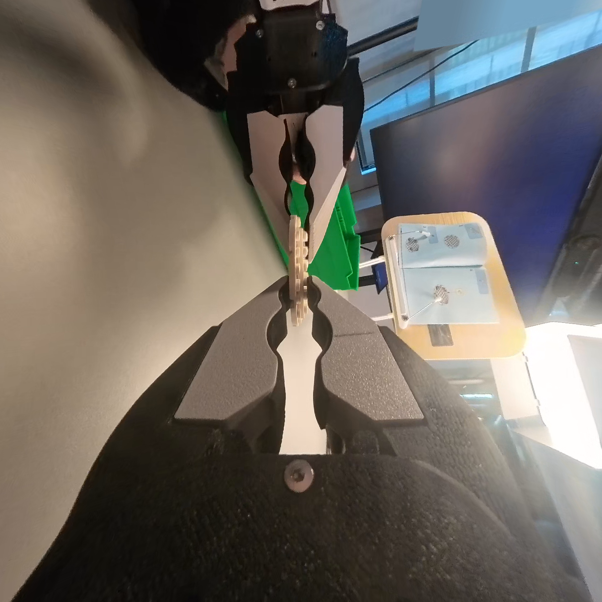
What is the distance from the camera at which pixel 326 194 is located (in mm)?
161

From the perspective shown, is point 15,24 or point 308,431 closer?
point 15,24

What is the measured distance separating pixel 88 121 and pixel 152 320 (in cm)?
12.9

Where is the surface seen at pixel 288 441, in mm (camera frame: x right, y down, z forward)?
(-16, 183, 329)

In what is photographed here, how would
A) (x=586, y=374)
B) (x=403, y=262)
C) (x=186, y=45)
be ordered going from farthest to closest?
1. (x=403, y=262)
2. (x=586, y=374)
3. (x=186, y=45)

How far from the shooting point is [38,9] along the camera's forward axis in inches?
5.51

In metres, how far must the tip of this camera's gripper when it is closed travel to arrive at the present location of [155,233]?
0.12

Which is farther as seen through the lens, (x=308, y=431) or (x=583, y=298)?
(x=583, y=298)

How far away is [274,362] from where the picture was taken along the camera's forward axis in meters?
0.08

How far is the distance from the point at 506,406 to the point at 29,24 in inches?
35.57

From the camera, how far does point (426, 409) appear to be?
6.6 cm

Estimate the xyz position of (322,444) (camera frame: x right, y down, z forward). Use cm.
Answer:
(3.7, 24.9, 43.8)

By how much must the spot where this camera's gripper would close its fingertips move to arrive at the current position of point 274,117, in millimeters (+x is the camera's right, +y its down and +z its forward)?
(-17, -106, 12)

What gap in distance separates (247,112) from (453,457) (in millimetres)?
205

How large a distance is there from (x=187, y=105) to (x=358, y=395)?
304 millimetres

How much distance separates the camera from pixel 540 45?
6.377 feet

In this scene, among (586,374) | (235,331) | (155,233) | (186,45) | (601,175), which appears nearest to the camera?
(235,331)

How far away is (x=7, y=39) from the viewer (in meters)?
0.12

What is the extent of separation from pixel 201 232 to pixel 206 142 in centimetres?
10.4

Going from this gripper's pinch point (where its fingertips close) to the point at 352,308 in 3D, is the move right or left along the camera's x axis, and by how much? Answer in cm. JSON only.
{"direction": "right", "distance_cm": 2.2}

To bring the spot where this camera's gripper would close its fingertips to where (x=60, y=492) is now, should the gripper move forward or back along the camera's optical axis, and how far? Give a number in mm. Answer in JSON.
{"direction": "back", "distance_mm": 35}

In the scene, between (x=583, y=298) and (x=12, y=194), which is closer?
(x=12, y=194)

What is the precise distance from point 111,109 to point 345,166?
163mm

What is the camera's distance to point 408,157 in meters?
1.26

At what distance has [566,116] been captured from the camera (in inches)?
42.04

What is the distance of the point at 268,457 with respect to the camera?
0.05 m

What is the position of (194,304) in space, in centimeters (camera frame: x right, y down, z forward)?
(-9.0, 0.3, 21.3)
